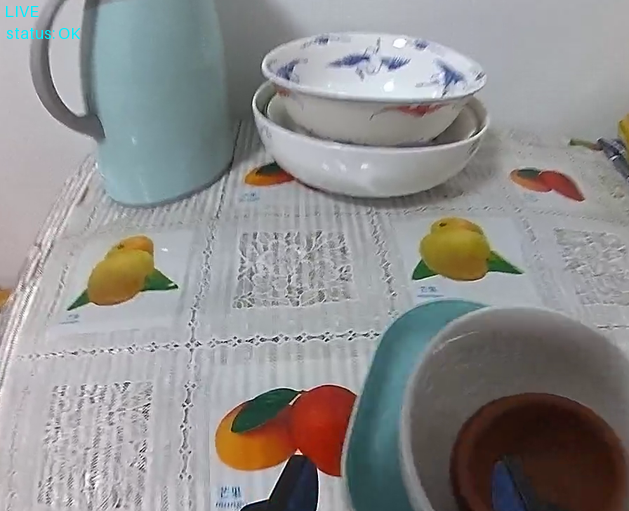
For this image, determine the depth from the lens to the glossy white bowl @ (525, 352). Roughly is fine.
around 7in

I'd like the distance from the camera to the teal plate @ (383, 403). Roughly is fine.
around 7in

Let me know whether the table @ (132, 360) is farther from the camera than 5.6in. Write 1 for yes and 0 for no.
1

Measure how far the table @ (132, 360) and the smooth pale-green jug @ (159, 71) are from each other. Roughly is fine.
around 8in

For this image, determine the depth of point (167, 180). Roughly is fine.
around 14in

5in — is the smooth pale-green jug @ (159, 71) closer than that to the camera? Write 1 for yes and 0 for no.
0

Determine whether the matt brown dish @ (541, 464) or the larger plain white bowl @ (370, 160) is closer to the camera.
the matt brown dish

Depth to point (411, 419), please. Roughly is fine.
around 6in

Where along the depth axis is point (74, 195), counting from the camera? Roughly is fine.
around 15in

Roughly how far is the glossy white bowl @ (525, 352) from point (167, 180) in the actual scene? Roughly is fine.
around 12in

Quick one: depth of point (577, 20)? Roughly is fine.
around 15in

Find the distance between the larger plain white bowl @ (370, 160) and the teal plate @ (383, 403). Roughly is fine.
around 7in

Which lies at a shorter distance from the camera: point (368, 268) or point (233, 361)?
point (233, 361)

